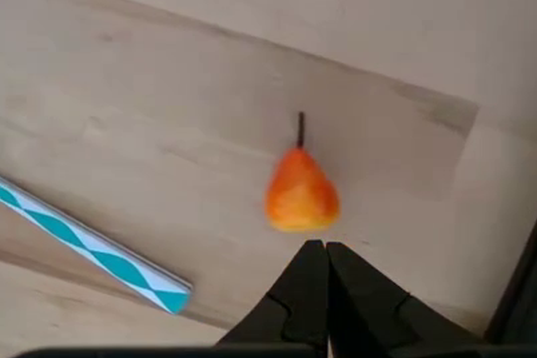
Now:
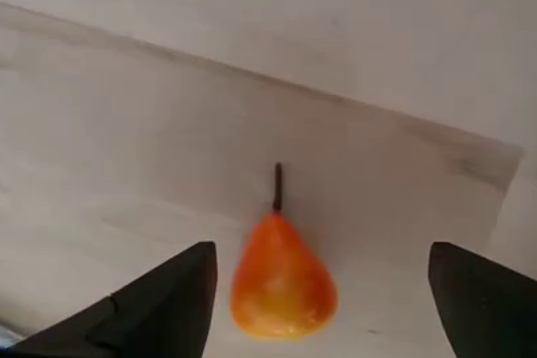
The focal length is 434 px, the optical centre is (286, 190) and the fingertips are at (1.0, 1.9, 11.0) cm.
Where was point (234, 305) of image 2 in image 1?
[267, 207]
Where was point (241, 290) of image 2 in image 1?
[273, 198]
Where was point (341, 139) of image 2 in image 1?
[347, 95]
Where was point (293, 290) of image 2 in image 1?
[308, 196]
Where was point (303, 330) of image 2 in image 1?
[316, 224]
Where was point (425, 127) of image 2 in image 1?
[406, 88]
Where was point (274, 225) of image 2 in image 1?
[297, 155]
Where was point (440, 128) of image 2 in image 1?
[417, 89]
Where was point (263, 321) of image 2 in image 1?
[288, 216]
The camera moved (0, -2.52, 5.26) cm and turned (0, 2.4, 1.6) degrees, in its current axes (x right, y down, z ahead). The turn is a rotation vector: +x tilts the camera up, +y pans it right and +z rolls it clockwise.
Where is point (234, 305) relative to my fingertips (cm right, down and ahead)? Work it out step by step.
Match in image 1: (267, 207)
Lens distortion: small
Corrected for the turn = (267, 207) rotated by (0, -2.4, -1.6) degrees = (249, 208)
Shift in y = 208 − 305 = -97 px
Pixels from centre = 208 − 190 = 18 px
Depth = (focal length × move down − pixels from centre × move ahead) ÷ shift = (434 × (-2.52) − 18 × 5.26) ÷ (-97) = (-1093.68 − 94.68) ÷ (-97) = -1188.36 ÷ (-97) = 12.3 cm
Right of the camera = (x − centre x) × depth ÷ focal length = (234 − 286) × 12.3 ÷ 434 = -1.5 cm
Down from the camera = (y − centre y) × depth ÷ focal length = (305 − 190) × 12.3 ÷ 434 = 3.3 cm
From the fingertips = (right, down, depth) − fingertips = (-1.5, 3.3, 12.3) − (1.0, 1.9, 11.0) = (-2.5, 1.4, 1.3) cm
Between the fingers? maybe
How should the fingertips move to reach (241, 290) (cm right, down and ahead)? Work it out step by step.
Match in image 1: (273, 198)
Lens distortion: small
Corrected for the turn = (273, 198) rotated by (0, -2.4, -1.6) degrees = (255, 199)
Shift in y = 199 − 290 = -91 px
Pixels from centre = 199 − 190 = 9 px
Depth = (focal length × move down − pixels from centre × move ahead) ÷ shift = (434 × (-2.52) − 9 × 5.26) ÷ (-91) = (-1093.68 − 47.34) ÷ (-91) = -1141.02 ÷ (-91) = 12.5 cm
Right of the camera = (x − centre x) × depth ÷ focal length = (241 − 286) × 12.5 ÷ 434 = -1.3 cm
Down from the camera = (y − centre y) × depth ÷ focal length = (290 − 190) × 12.5 ÷ 434 = 2.9 cm
From the fingertips = (right, down, depth) − fingertips = (-1.3, 2.9, 12.5) − (1.0, 1.9, 11.0) = (-2.3, 1.0, 1.5) cm
Between the fingers? maybe
